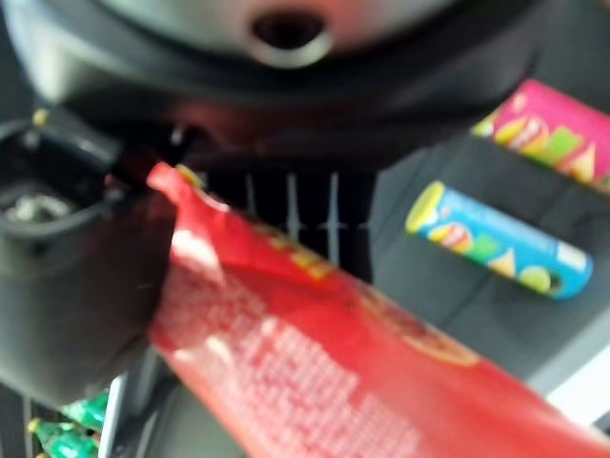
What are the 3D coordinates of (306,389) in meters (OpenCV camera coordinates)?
(0.001, 0.037, 0.070)

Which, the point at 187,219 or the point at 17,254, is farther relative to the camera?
the point at 187,219

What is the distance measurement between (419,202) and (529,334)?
226mm

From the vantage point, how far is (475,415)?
0.204 feet

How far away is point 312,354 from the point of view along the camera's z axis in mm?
73

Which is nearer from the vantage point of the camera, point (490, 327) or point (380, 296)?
point (380, 296)

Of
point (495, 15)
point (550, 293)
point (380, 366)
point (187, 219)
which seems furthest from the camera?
point (550, 293)

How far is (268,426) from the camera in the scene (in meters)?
0.070

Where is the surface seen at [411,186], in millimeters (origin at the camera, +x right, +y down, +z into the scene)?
(173, -84, 463)

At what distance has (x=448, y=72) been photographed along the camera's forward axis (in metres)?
0.046

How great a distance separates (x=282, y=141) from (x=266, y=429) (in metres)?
0.068

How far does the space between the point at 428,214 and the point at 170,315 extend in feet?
1.009

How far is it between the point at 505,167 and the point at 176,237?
1.560ft

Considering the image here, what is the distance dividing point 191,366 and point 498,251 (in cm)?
34.7

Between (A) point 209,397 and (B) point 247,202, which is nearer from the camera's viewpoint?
(A) point 209,397

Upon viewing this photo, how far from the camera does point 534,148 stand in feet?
0.981

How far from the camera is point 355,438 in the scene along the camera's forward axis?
0.211ft

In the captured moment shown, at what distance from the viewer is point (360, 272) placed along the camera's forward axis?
0.120 meters

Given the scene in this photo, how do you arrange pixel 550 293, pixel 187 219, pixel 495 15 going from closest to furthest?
pixel 495 15, pixel 187 219, pixel 550 293

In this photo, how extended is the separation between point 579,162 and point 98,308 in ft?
1.331

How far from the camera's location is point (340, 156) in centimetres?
6.9

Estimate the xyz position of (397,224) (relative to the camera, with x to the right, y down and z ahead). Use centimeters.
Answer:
(15.9, -2.4, 48.6)

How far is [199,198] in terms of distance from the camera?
10.2 cm
